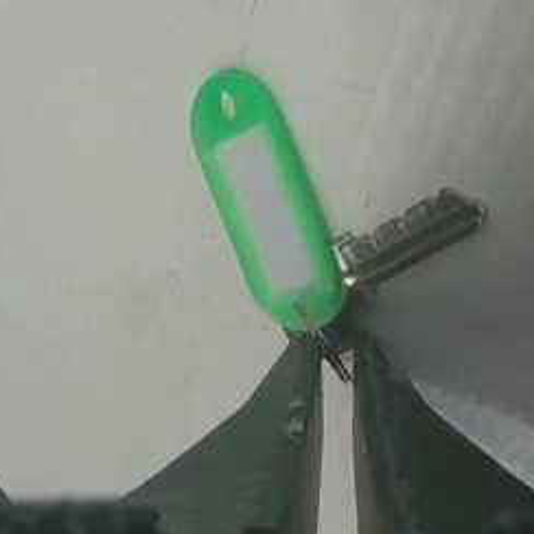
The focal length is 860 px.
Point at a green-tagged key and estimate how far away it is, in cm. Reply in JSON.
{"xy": [257, 176], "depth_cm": 15.4}
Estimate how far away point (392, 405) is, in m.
0.109
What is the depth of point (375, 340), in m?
0.148
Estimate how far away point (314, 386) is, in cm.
13.6
